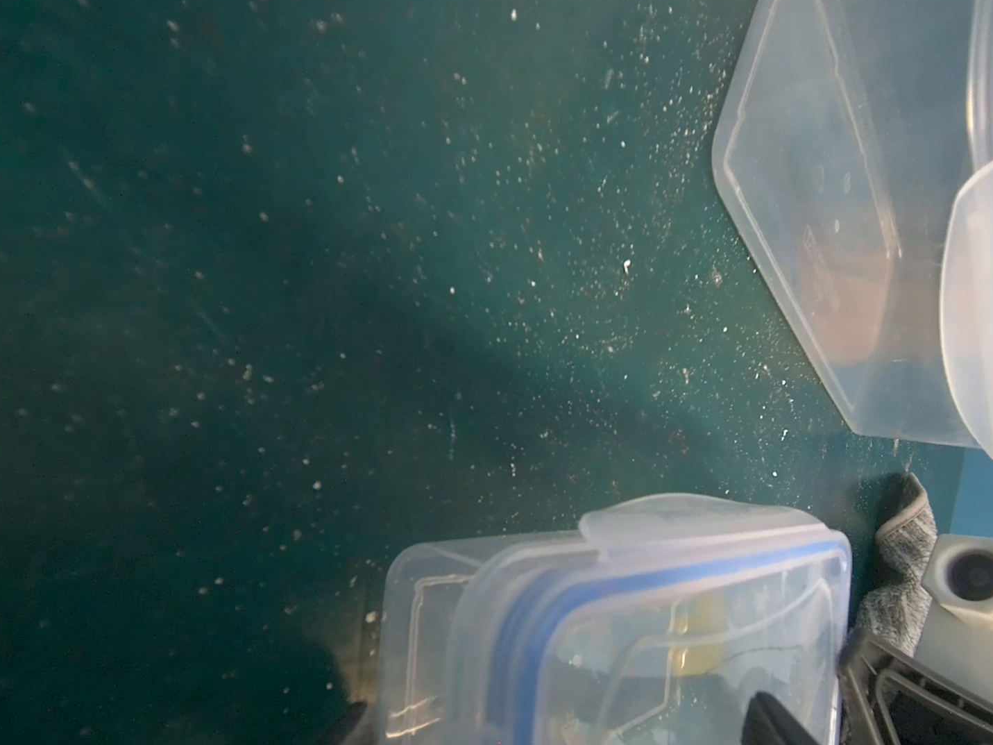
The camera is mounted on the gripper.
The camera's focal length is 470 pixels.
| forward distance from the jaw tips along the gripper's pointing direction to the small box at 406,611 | 15 millimeters |
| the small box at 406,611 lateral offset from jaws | left 34 millimeters |
